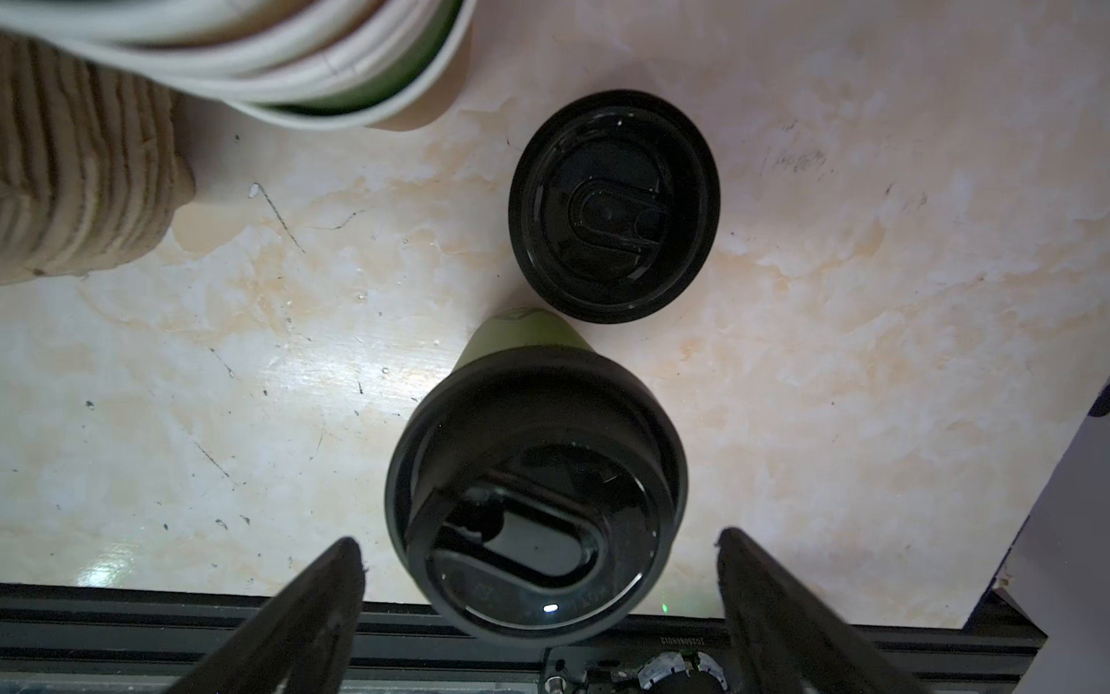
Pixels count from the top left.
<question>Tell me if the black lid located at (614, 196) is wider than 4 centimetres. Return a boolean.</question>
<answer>True</answer>
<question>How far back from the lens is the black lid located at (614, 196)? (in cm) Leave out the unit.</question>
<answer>18.1</answer>
